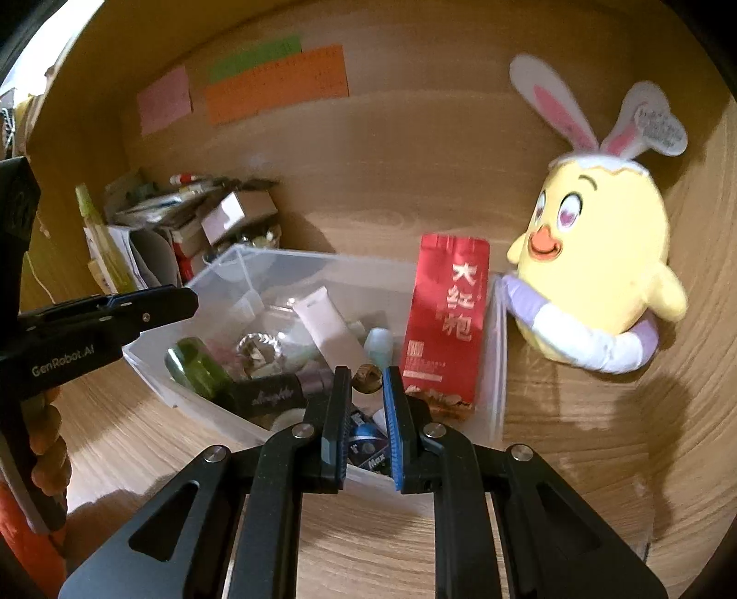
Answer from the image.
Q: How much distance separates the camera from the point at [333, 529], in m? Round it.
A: The depth is 0.14 m.
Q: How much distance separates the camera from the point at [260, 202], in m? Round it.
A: The depth is 0.33 m.
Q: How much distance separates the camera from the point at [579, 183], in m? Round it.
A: The depth is 0.14 m.
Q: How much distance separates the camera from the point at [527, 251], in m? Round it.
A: The depth is 0.21 m.
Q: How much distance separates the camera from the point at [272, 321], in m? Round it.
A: The depth is 0.29 m.
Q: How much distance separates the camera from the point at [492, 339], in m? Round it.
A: The depth is 0.18 m.
